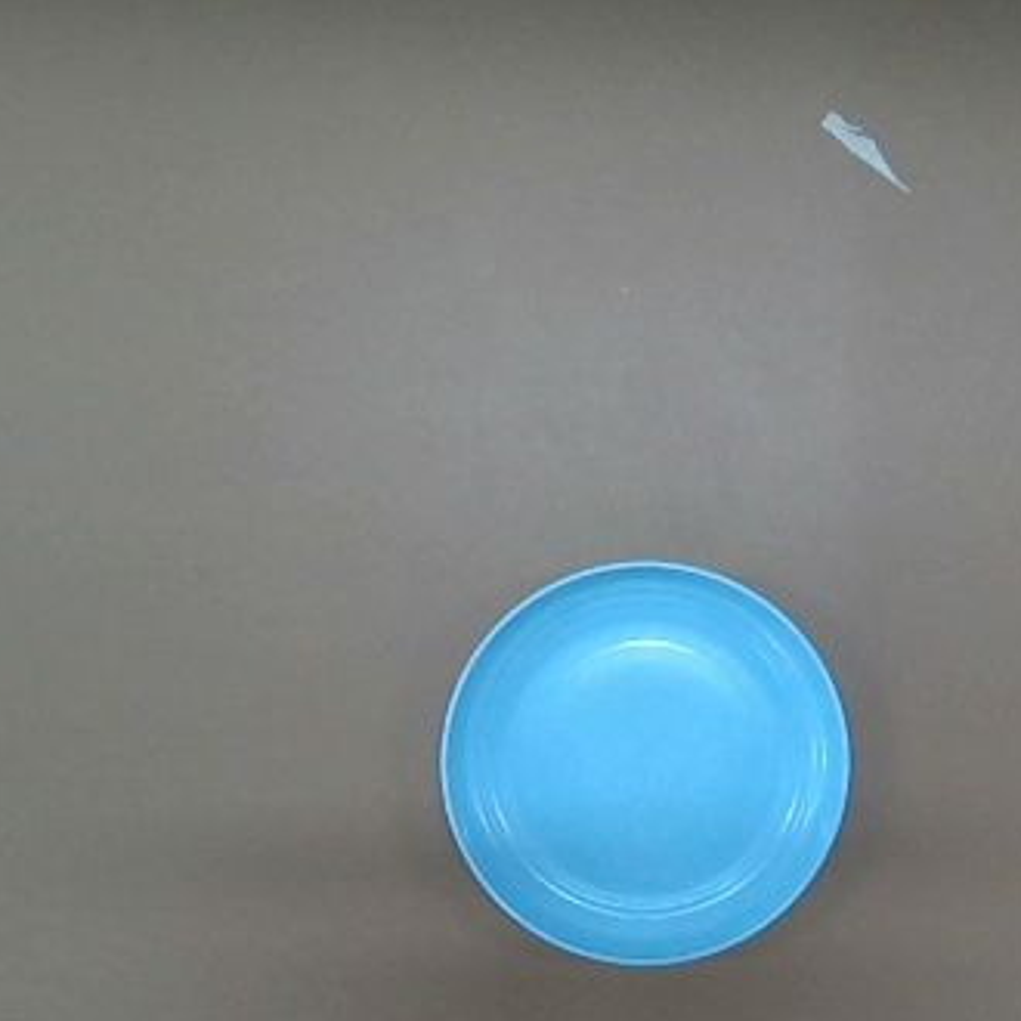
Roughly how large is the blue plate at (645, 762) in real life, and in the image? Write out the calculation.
True size ≈ 19.7 cm
Edge pixels: (440, 764), (849, 764)
Size in pixels = 849 - 440 = 409 px
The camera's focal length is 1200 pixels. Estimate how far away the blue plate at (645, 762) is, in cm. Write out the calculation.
Depth = focal length × true size / size in pixels = 1200 × 19.7 / 409 = 57.8 cm
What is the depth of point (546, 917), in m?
0.59
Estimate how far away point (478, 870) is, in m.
0.58
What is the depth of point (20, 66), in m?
0.58
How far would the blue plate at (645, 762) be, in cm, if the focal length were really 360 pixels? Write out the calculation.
Depth = focal length × true size / size in pixels = 360 × 19.7 / 409 = 17.3 cm
